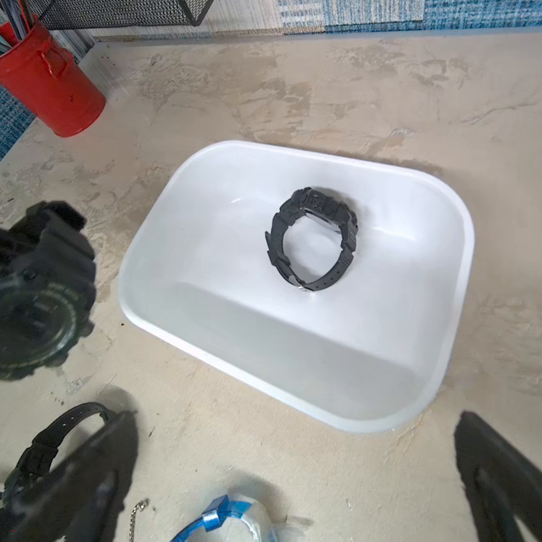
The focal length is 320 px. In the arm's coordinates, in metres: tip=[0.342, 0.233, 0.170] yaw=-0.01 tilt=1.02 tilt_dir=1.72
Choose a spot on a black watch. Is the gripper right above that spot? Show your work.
Black watch: at (310, 201)
Spot straight below the gripper: (355, 449)
Gap right in the picture ≈ -0.017 m
Gap up in the picture ≈ 0.165 m
Picture right, in the arm's axes = (cos(yaw), sin(yaw)) = (cos(-0.01), sin(-0.01)) = (1.000, -0.010)
Picture up, in the arm's axes = (-sin(yaw), cos(yaw)) = (0.010, 1.000)
Move = gap right × picture right + gap up × picture up = -0.017 × (1.000, -0.010) + 0.165 × (0.010, 1.000) = (-0.015, 0.165) m
New position = tip + move = (0.342, 0.233) + (-0.015, 0.165) = (0.327, 0.398) m
Length of the move = √((-0.015)² + 0.165²) = 0.166 m
Lined up (within 0.02 m)? 0.166 ≥ 0.02, so no
